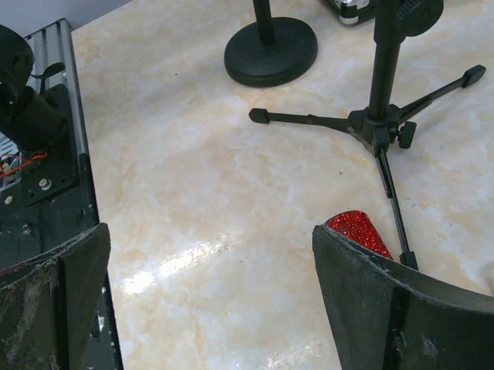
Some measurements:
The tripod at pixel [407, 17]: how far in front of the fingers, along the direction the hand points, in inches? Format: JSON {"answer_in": 3.7}
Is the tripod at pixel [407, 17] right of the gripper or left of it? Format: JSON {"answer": "right"}
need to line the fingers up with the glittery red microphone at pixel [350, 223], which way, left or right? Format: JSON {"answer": "right"}
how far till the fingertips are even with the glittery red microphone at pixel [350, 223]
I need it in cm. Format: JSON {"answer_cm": 5.1}
